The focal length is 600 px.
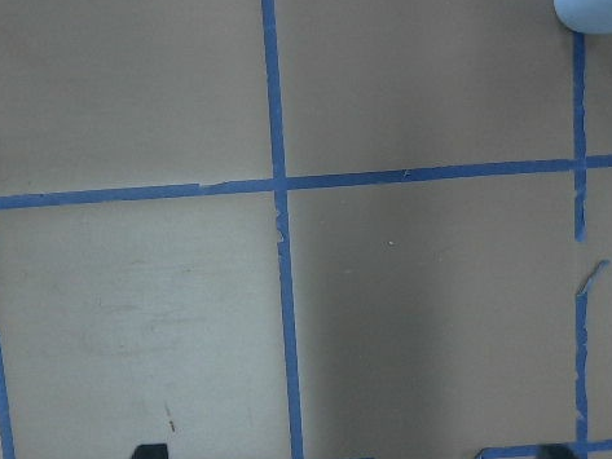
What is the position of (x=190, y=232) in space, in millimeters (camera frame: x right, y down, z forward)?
(-93, 2, 482)

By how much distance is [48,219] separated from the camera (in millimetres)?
479

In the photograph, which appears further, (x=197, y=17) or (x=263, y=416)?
(x=263, y=416)

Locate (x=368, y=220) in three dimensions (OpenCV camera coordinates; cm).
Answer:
(5.0, -0.7, 48.4)

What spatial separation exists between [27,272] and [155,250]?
10.5 centimetres

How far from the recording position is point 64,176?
18.72 inches

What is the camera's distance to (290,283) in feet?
1.601

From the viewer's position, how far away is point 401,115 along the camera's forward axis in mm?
477

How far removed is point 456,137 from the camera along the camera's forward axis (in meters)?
0.479

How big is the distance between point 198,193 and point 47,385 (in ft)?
0.670

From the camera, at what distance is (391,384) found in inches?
19.60

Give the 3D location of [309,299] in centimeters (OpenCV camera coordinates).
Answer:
(0.3, 5.7, 48.9)

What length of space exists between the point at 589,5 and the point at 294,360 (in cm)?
33.9

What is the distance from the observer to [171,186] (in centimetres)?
47.8

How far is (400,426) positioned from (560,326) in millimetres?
156

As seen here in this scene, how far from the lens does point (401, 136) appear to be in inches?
18.83

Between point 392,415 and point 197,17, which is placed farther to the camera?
point 392,415

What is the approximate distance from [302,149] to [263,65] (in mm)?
71

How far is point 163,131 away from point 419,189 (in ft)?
0.684

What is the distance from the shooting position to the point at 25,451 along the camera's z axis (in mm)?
497
